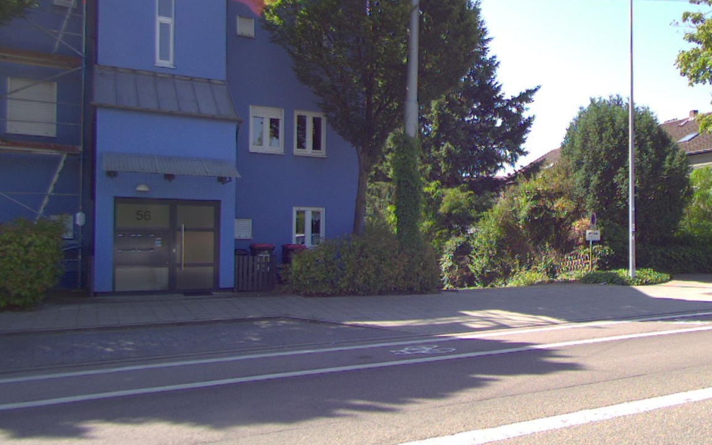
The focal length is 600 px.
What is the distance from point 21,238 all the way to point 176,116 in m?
4.03

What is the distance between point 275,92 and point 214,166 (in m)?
3.99

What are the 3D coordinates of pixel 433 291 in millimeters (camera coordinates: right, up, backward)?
(1897, -1607, -14510)

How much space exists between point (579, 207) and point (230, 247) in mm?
13761

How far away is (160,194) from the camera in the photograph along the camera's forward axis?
46.9 feet

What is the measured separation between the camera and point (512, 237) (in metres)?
26.2

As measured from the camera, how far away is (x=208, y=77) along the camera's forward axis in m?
16.2

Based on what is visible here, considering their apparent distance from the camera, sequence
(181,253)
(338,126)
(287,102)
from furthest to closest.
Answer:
(287,102), (338,126), (181,253)

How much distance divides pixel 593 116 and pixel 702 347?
52.3ft

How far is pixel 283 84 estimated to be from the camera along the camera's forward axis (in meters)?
17.9

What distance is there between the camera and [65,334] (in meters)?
9.86

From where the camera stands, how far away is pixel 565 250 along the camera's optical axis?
22317mm

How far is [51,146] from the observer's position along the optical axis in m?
15.1

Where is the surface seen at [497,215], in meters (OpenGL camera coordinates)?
(6.15, 0.30, -25.63)

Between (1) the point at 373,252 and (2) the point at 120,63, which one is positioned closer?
(1) the point at 373,252

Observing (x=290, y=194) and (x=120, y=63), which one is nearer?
(x=120, y=63)

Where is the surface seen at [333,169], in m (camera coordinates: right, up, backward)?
(-0.62, 1.54, -18.47)

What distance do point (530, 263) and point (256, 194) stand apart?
1279 cm

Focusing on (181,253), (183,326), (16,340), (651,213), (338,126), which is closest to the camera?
(16,340)

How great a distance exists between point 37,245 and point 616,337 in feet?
33.7

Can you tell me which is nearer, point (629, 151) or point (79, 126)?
point (79, 126)

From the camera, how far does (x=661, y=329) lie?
9.00 metres

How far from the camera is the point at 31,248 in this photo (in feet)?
40.1
